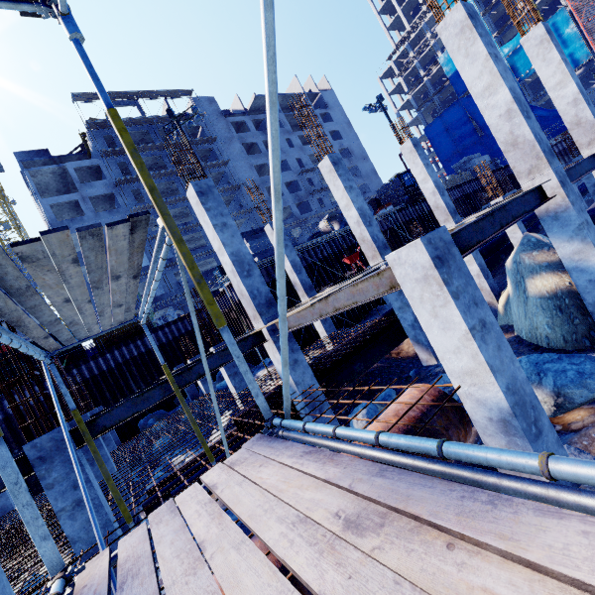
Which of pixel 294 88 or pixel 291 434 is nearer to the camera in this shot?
pixel 291 434

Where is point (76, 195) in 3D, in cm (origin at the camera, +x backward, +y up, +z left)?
(-3734, 1207, 2614)

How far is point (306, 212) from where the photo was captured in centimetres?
5648

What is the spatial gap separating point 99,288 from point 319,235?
77.9ft

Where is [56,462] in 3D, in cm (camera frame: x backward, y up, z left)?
(-548, -285, 419)

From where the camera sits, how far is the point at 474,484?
3.74 feet

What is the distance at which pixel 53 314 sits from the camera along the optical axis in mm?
3617

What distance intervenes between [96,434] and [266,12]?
7194mm

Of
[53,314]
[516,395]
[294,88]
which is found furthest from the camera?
[294,88]

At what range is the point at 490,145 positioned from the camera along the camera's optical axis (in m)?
56.2

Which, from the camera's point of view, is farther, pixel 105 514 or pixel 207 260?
pixel 207 260

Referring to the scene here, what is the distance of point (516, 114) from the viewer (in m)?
6.63

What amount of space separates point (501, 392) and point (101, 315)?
17.9 ft

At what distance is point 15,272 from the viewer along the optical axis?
237 centimetres

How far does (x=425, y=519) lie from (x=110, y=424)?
22.5ft

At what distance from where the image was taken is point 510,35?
5200 cm

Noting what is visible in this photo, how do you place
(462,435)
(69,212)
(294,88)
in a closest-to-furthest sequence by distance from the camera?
1. (462,435)
2. (69,212)
3. (294,88)

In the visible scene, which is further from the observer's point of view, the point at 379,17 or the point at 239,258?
the point at 379,17

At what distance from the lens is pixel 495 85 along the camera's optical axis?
670 cm

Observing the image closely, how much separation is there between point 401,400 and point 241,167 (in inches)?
1987

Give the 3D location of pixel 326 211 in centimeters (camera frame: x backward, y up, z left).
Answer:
(-5351, 1452, -491)

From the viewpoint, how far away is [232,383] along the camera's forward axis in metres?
12.2

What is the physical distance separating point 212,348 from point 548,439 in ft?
34.6
